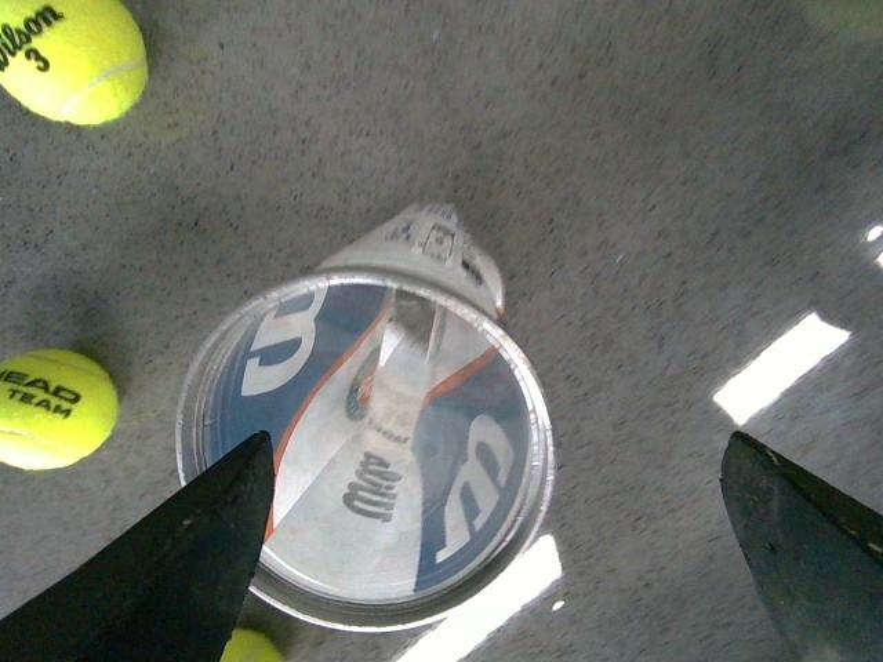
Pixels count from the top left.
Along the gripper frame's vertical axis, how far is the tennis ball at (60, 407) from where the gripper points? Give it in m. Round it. 0.11 m down
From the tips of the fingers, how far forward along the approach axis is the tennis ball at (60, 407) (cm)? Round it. Approx. 16 cm
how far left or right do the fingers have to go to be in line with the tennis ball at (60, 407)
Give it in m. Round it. 0.21 m left
